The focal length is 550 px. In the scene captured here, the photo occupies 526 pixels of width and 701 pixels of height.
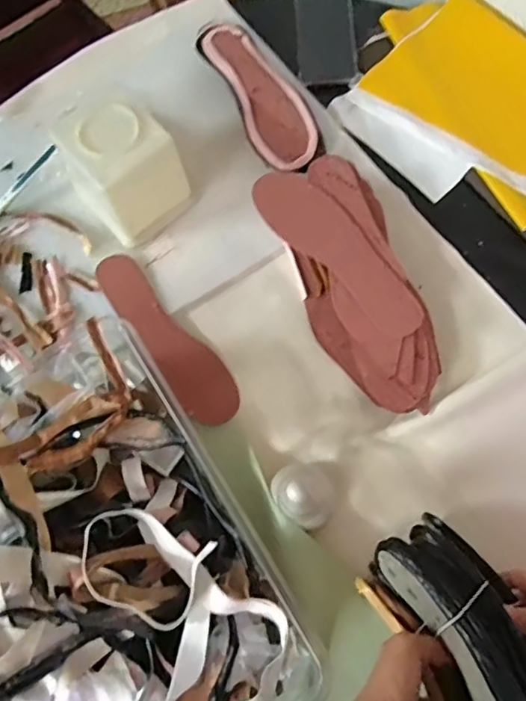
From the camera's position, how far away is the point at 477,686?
1.281ft

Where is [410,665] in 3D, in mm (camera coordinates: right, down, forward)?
(110, 234, 405)

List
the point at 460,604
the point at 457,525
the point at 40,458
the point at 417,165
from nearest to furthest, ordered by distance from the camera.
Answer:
the point at 460,604 < the point at 40,458 < the point at 457,525 < the point at 417,165

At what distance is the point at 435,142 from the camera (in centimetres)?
67.7

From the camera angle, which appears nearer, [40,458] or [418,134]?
[40,458]

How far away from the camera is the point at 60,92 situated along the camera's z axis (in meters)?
0.741

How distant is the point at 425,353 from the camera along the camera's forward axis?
56.6cm

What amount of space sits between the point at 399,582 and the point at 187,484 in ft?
0.697

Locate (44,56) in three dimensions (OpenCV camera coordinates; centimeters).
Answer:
(-50.0, -67.2, 124.8)

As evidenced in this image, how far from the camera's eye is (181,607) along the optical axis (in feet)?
1.545

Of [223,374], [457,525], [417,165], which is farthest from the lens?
[417,165]

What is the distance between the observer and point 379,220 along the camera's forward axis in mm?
612

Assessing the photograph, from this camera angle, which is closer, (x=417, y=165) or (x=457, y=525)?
(x=457, y=525)

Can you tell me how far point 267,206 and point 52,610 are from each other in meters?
0.440

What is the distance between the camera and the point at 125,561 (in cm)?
48.6

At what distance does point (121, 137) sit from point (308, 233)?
0.224 metres

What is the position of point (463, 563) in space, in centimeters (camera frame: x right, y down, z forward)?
(16.1, 17.1, 43.8)

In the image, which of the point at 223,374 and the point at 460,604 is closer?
the point at 460,604

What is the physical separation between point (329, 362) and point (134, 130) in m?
0.326

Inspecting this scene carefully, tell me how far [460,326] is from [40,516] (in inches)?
18.56

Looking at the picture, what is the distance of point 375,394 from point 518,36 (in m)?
0.499

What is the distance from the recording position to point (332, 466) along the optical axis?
0.556m

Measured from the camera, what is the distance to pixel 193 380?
0.603 metres
